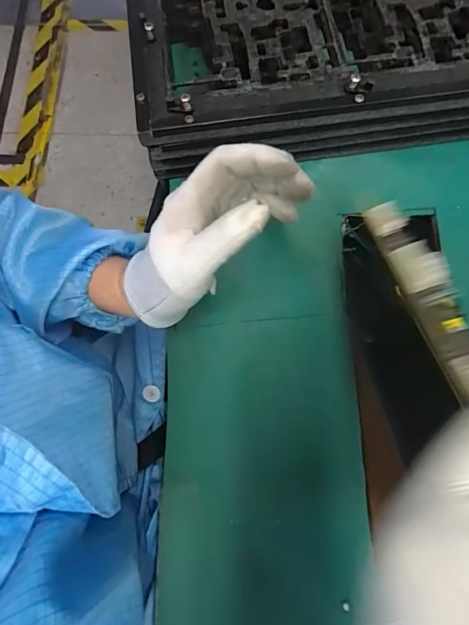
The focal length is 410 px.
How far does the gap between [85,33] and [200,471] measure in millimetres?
1412

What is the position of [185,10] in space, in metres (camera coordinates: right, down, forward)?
(-0.046, -0.282, 0.334)

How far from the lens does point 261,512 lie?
334mm

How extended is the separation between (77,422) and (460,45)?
39.4 cm

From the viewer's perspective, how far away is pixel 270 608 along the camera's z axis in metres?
0.32

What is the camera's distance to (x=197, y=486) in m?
0.34

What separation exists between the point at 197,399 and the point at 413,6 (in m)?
0.37

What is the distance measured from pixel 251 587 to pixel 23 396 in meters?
0.20

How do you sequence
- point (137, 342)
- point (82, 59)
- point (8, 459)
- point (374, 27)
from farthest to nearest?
point (82, 59)
point (137, 342)
point (374, 27)
point (8, 459)

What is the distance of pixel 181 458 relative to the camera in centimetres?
34.2

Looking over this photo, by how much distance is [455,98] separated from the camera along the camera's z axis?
0.981 ft

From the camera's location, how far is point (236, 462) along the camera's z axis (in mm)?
343

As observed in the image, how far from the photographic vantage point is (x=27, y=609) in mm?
182

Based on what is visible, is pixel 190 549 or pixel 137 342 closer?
pixel 190 549

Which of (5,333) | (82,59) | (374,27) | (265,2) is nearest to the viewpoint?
(5,333)

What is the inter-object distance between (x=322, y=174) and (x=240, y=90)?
0.11 metres

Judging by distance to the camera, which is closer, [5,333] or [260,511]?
[5,333]

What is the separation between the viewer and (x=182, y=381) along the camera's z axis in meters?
0.35

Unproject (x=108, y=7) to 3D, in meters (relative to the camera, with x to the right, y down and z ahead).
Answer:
(-0.464, -1.113, 1.288)

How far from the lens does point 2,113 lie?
3.829 ft

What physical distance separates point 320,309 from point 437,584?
0.25 metres

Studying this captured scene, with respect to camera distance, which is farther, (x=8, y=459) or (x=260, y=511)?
(x=260, y=511)

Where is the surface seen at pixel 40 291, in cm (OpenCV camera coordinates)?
(-14.1, -1.7, 29.4)
